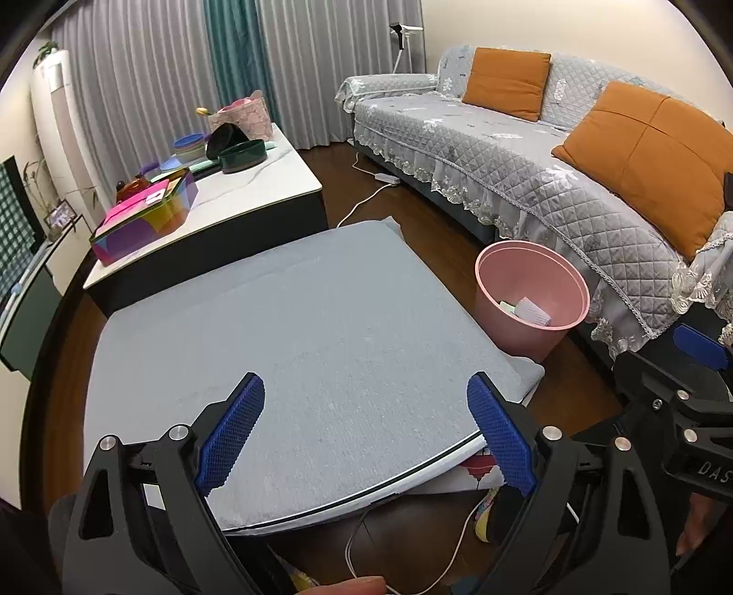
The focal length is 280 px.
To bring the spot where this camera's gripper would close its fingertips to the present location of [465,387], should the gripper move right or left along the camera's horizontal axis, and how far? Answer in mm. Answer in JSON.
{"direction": "right", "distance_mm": 117}

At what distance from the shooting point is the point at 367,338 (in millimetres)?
375

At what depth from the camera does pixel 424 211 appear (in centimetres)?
118.6

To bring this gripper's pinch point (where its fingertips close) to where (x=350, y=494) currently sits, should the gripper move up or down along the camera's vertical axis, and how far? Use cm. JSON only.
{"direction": "down", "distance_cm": 16.6}

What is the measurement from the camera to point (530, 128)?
83.6 cm

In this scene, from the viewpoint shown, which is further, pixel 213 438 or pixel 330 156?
pixel 330 156

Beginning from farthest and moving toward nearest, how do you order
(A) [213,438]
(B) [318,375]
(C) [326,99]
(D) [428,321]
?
(C) [326,99] > (D) [428,321] > (B) [318,375] > (A) [213,438]

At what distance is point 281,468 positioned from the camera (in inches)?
10.19

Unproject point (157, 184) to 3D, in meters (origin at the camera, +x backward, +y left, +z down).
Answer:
(-0.479, 0.487, -0.267)

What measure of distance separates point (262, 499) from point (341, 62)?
250.9 centimetres

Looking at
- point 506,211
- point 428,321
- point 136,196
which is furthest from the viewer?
point 506,211

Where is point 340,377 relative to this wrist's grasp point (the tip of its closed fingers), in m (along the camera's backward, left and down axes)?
(-0.207, 0.033, 0.062)

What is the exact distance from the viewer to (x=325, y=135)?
2052 millimetres

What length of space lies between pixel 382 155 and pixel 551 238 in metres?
1.08

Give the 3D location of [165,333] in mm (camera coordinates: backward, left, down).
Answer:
(-404, 358, 62)

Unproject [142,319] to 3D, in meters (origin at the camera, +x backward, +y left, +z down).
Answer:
(-0.431, 0.450, 0.041)

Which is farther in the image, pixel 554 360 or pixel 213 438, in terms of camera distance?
pixel 554 360

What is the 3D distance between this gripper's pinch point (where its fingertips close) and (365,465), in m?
0.19

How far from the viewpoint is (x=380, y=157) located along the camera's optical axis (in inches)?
56.17

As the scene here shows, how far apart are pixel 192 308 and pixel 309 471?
14.09 inches

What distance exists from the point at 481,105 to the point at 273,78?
1503 millimetres

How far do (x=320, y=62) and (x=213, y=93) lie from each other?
2.782ft

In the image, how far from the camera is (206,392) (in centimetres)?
32.9

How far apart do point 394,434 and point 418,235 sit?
0.89 metres

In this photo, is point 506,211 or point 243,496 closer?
point 243,496

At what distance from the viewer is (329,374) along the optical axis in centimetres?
34.2

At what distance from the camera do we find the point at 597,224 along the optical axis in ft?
1.46
